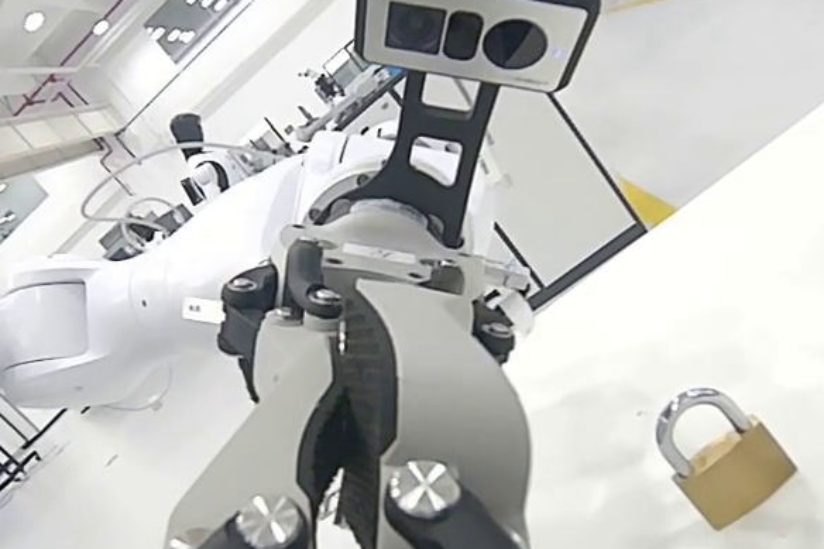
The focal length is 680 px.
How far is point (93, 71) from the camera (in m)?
6.641
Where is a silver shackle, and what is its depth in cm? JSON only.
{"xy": [683, 402], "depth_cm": 30.4}
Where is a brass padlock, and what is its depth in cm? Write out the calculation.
Location: (747, 465)
Edges: (677, 483), (755, 420)
Span in pixels = sqrt((755 - 677)**2 + (483 - 420)**2) = 100 px
Actual span ~ 4.3 cm
Depth = focal length * actual span / span in pixels = 680 * 4.3 / 100 = 29.2 cm
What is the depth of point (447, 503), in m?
0.086
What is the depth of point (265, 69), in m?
6.215
